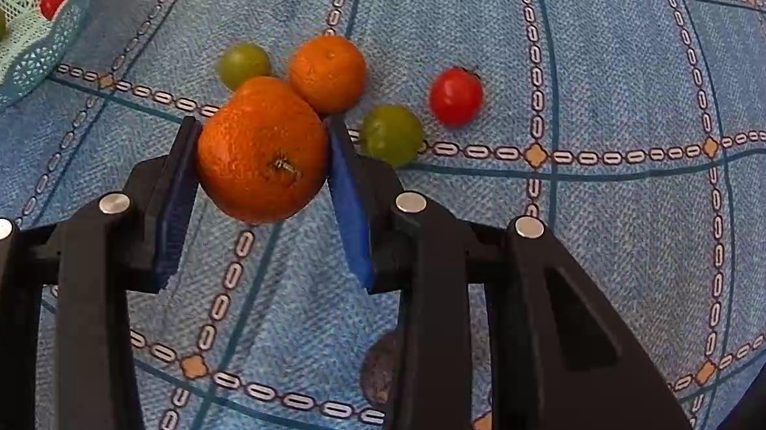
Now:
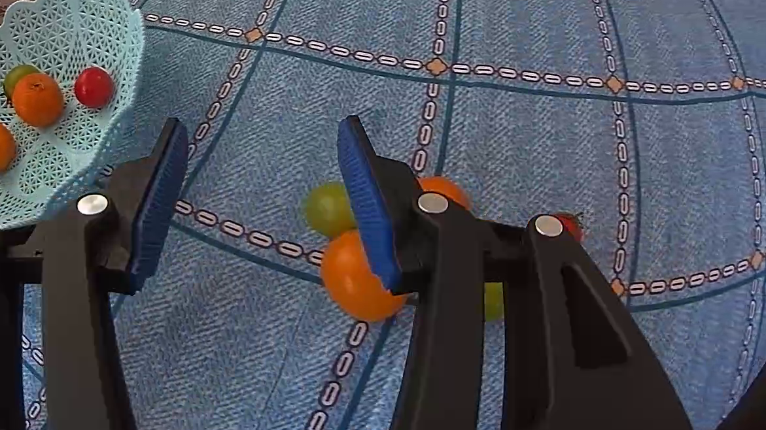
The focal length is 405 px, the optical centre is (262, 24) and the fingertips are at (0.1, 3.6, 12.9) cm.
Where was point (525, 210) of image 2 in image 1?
[429, 76]
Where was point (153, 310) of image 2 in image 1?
[91, 173]
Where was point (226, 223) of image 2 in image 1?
[157, 93]
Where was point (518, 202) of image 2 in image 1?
[422, 69]
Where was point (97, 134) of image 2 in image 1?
[53, 28]
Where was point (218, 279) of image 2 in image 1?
[148, 140]
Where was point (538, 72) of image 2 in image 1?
out of view
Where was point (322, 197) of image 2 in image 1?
[232, 54]
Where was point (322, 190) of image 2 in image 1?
[234, 50]
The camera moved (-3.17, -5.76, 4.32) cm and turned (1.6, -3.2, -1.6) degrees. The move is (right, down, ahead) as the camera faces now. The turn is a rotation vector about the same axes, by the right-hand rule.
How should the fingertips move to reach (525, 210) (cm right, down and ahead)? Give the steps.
Match in image 1: (429, 76)
Lens distortion: too large to triangulate
Depth by eye ~ 15.6 cm
Right of the camera ~ 13.3 cm
Down from the camera ~ 9.4 cm
Offset = (right, down, depth) - fingertips = (13.3, 9.4, 15.6) - (0.1, 3.6, 12.9) = (13.2, 5.8, 2.7) cm
Would closing now pinch that exact spot? no
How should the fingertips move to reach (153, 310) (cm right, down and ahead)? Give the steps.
Match in image 1: (91, 173)
Lens distortion: too large to triangulate
Depth by eye ~ 16.1 cm
Right of the camera ~ -5.5 cm
Down from the camera ~ 14.5 cm
Offset = (right, down, depth) - fingertips = (-5.5, 14.5, 16.1) - (0.1, 3.6, 12.9) = (-5.6, 10.9, 3.2) cm
Would closing now pinch that exact spot? no
